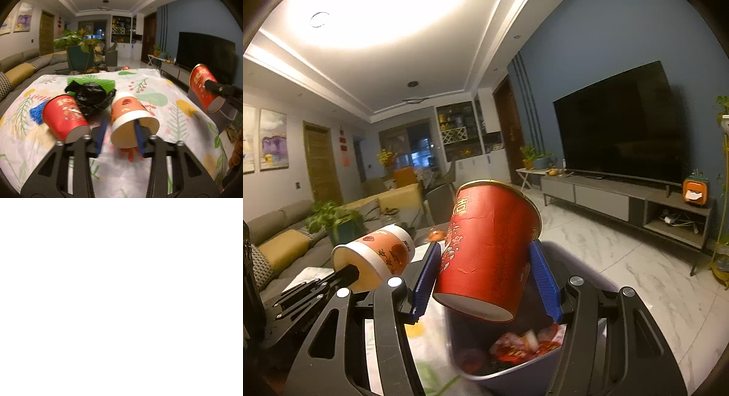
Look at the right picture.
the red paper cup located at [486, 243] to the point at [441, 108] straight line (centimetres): 522
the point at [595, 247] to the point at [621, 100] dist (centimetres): 116
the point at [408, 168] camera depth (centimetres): 300
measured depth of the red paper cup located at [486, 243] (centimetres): 10
